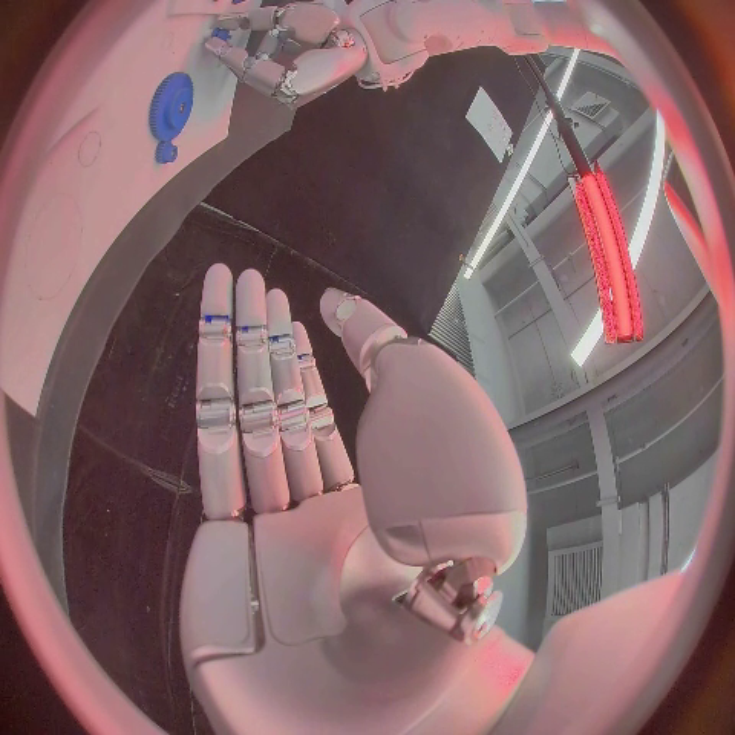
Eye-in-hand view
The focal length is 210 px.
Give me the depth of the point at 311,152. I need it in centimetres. 64 cm
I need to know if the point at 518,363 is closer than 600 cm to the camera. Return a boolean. True
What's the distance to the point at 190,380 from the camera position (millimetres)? 528 mm
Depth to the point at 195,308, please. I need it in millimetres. 581 mm
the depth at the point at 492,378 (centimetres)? 191 cm
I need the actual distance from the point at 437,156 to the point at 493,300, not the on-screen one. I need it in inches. 108 in
